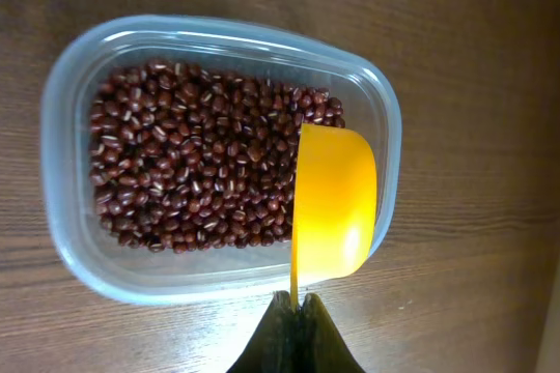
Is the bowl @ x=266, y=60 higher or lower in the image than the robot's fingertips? Higher
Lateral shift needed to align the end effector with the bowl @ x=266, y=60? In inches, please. Left: 0.6 in
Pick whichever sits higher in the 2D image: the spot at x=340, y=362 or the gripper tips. The gripper tips
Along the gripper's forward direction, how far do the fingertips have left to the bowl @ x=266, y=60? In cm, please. 8.7 cm
